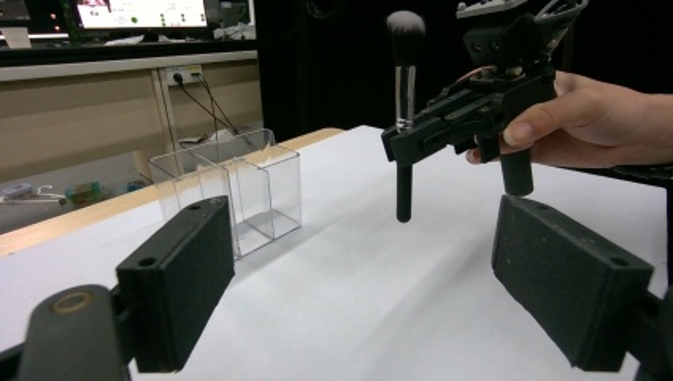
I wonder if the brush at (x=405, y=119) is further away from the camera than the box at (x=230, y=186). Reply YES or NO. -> NO
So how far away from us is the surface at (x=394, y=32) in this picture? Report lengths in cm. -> 22.4 centimetres
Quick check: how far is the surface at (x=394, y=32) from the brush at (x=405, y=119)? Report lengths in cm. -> 5.8 centimetres
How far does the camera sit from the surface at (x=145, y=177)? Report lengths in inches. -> 79.1 inches
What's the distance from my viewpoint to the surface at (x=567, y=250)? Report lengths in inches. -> 2.9 inches
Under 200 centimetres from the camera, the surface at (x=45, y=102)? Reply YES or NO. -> YES
